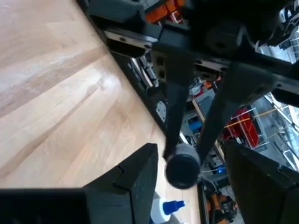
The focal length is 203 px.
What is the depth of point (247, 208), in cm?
7.9
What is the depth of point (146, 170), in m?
0.076
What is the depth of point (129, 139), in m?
0.433
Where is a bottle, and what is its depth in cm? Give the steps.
Position in the image: (181, 167)
Opposite edges: (166, 166), (200, 166)
Size in pixels = 200 - 166 = 34 px
True size ≈ 1.8 cm
Distance from the camera = focal length · true size / size in pixels = 203 · 1.8 / 34 = 10.7 cm
